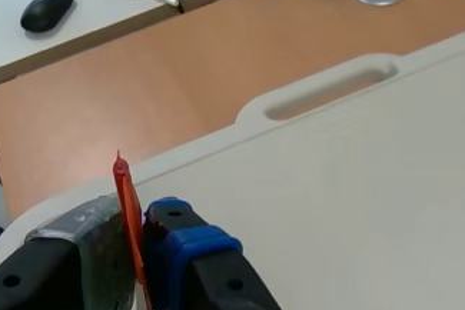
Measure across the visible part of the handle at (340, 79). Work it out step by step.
Real size ~ 13.1 cm
Edges: (238, 121), (398, 57)
Apparent size = sqrt((398 - 238)**2 + (121 - 57)**2) = 172 px
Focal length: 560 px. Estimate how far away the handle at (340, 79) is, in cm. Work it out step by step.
Depth = focal length * real size / apparent size = 560 * 13.1 / 172 = 42.7 cm
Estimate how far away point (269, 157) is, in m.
0.364
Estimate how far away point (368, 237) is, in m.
0.321
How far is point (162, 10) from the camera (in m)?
0.840
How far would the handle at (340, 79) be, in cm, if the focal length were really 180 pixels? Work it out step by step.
Depth = focal length * real size / apparent size = 180 * 13.1 / 172 = 13.7 cm
